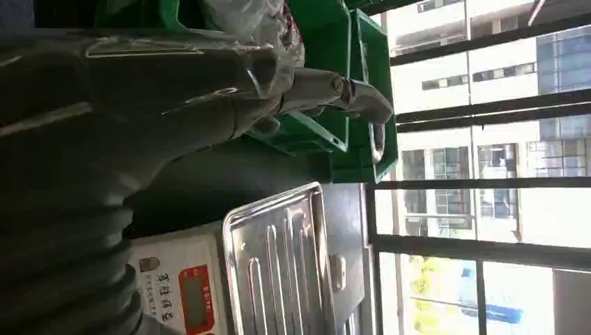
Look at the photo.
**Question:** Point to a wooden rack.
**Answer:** There isn't a wooden rack in this view.

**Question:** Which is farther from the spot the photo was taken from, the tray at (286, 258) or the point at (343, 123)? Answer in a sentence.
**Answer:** Between the tray at (286, 258) and the point at (343, 123), the greater distance from the camera belongs to the point at (343, 123).

